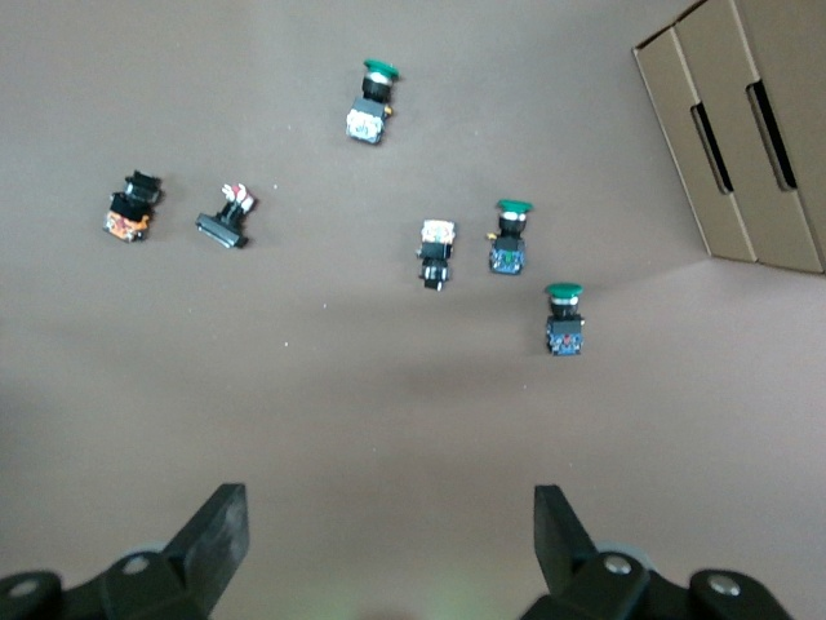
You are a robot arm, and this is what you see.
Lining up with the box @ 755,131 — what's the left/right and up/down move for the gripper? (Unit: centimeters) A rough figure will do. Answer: 28 cm right, 18 cm up
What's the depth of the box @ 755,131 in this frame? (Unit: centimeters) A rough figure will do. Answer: 39 cm
